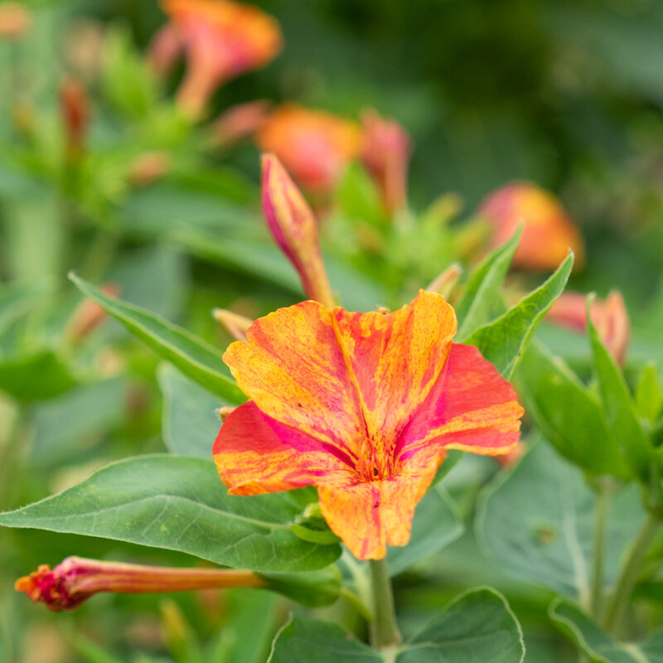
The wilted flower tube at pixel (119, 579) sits 15 centimetres from the camera.
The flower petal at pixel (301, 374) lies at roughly 14 centimetres from the camera.
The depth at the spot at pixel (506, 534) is 18 centimetres.
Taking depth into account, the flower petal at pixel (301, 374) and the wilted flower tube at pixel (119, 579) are 3 centimetres apart.
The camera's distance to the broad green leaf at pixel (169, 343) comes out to 15 centimetres.
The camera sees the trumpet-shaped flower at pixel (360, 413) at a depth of 14 centimetres.
